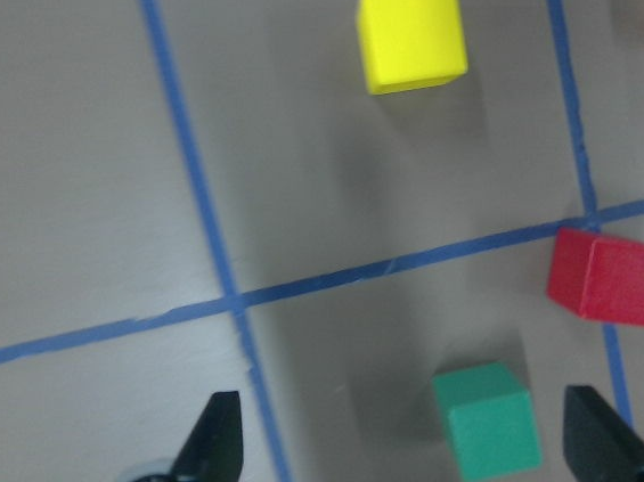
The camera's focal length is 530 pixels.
Seen from my wrist camera, is the red block above or below my line, and how far?
Answer:
0.001 metres up
How far forward must the end effector still travel before its fingertips come level with the red block?
Options: 0.052 metres | 0.147 metres | 0.087 metres
Answer:
0.147 metres
To grab the red block, do I steer left or right?
Options: left | right
Answer:
right
